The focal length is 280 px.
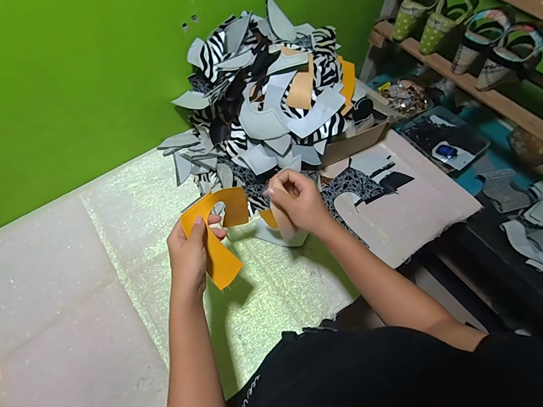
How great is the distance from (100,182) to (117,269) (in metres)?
0.244

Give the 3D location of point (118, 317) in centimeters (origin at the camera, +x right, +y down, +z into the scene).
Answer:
(-31.3, 23.2, 57.4)

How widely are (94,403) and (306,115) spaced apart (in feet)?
2.251

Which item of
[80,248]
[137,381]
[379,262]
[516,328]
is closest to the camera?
[379,262]

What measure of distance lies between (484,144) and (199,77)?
849mm

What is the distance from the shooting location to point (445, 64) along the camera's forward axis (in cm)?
73.5

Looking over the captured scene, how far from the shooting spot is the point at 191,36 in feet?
1.938

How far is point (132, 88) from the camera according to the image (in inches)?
23.94

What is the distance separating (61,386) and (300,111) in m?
0.711

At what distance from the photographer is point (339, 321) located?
771 mm

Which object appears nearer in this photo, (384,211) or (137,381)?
(137,381)

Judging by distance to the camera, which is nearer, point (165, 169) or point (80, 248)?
point (80, 248)

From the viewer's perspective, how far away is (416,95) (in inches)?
37.01

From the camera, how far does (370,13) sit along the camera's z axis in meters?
0.887

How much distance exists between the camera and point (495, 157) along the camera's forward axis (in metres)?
0.926

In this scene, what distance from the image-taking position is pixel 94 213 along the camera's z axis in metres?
0.669

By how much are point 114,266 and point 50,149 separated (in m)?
0.291

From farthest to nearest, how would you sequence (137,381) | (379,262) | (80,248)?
(80,248), (137,381), (379,262)

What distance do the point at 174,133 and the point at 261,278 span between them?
0.461 meters

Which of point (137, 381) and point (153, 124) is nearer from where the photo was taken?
point (137, 381)

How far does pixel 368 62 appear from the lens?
3.310 feet

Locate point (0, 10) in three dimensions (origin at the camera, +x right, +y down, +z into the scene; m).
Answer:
(-0.402, -0.286, 0.405)

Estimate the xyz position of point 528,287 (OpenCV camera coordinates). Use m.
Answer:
(0.662, 0.218, 0.744)
